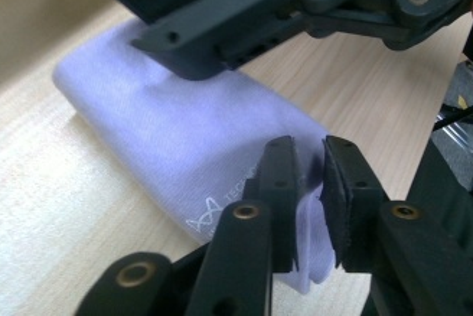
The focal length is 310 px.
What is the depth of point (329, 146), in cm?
9.4
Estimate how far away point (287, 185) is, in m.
0.070
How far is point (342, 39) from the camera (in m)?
0.176
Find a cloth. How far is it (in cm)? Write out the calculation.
Location: (185, 130)
Edge pixels: (164, 210), (254, 81)
Apparent span = sqrt((254 - 164)^2 + (210 - 81)^2) = 157 px
Physical span ≈ 4.4 cm
Distance from the camera = focal length * physical span / apparent span = 310 * 4.4 / 157 = 8.7 cm
